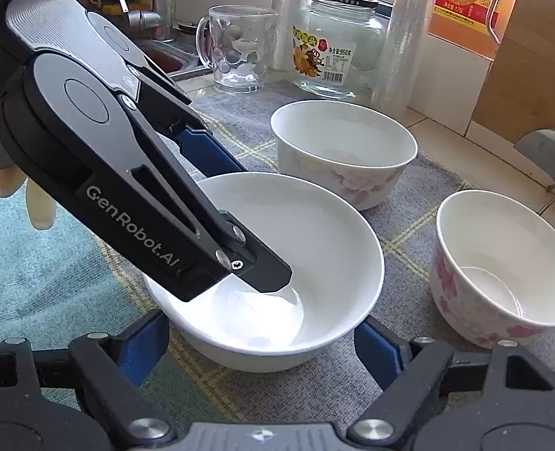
Taking depth into account, what's the distance between pixel column 343, row 399 and pixel column 192, row 192? 0.125 m
In terms of distance to the camera, which is greater: pixel column 266, row 397 or pixel column 90, row 1? pixel column 90, row 1
Which one is farther, camera-wise: pixel column 334, row 367 or pixel column 192, row 192? pixel column 334, row 367
For this image, determine the depth of pixel column 343, row 399. 0.173 m
Which is nearer in depth, pixel column 34, row 29 or pixel column 476, row 177? pixel column 34, row 29
Say how far pixel column 476, row 177 is from pixel column 34, row 29. 0.395 m
